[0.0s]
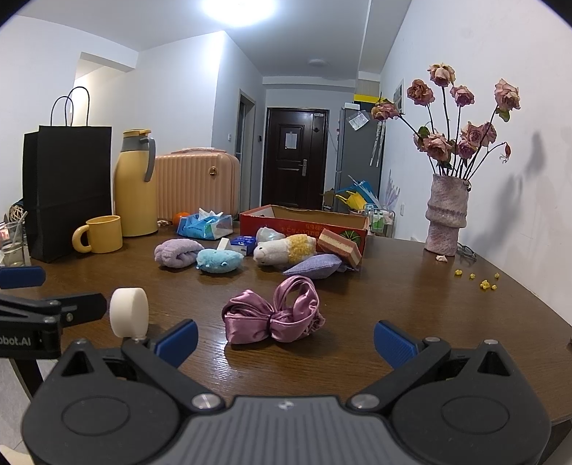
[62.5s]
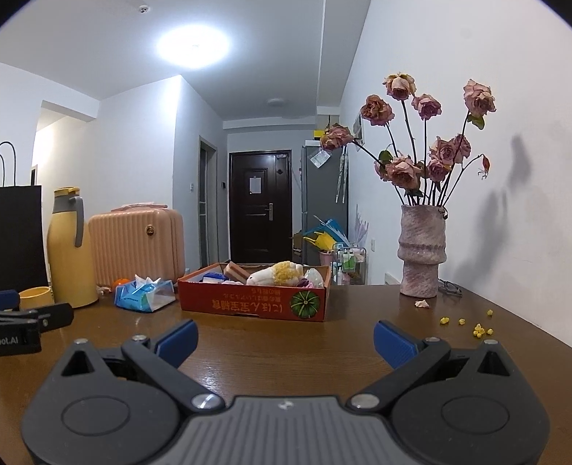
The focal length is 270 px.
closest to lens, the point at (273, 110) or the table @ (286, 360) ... The table @ (286, 360)
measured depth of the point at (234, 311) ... 0.54 m
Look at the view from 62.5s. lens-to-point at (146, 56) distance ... 2.16 m
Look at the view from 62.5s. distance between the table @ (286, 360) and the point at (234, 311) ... 0.21 m
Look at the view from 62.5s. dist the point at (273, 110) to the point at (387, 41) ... 3.19 m
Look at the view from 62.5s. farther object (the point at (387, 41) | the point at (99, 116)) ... The point at (99, 116)
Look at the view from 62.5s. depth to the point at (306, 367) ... 0.34 m
